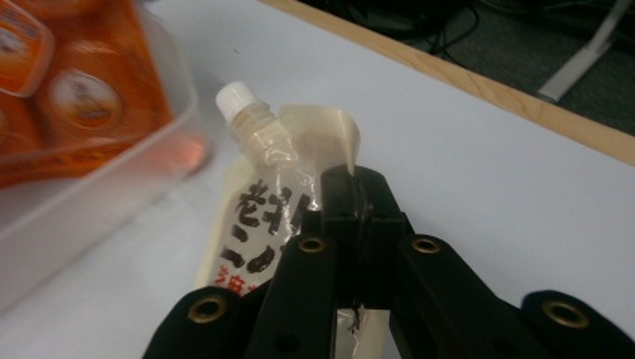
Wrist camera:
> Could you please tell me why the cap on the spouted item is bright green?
The cap is actually white, not bright green.
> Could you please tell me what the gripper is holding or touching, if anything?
A plastic pouch with Japanese writing
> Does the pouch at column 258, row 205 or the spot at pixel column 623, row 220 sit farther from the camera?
the spot at pixel column 623, row 220
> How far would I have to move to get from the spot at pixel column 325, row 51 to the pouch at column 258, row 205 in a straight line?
23.3 cm
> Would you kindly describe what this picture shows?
A black gripper is at a spouted pouch with Japanese writing on a white tabletop, next to a translucent bin containing orange packages.
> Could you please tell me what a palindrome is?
A palindrome is a word or phrase that reads the same forwards and backwards, such as "level".
